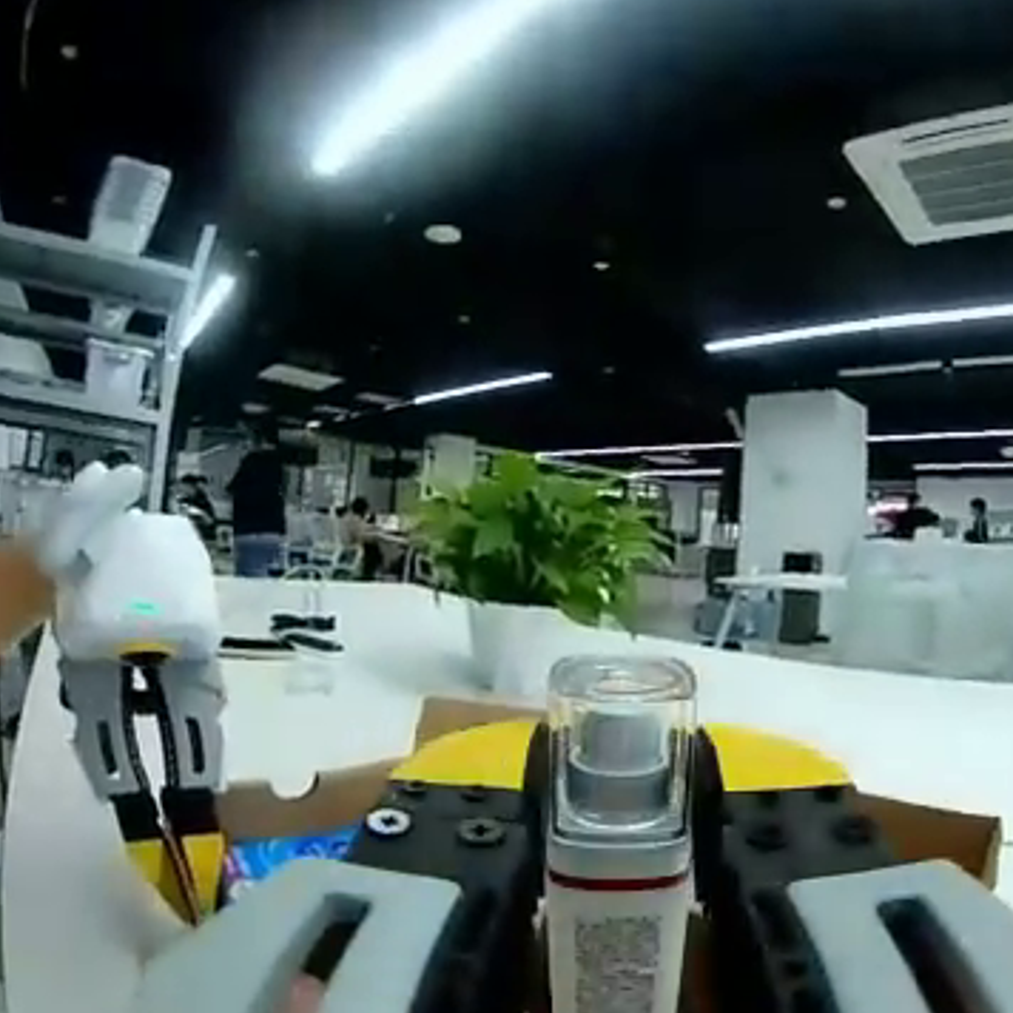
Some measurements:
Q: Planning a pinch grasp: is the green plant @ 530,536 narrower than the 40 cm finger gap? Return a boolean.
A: true
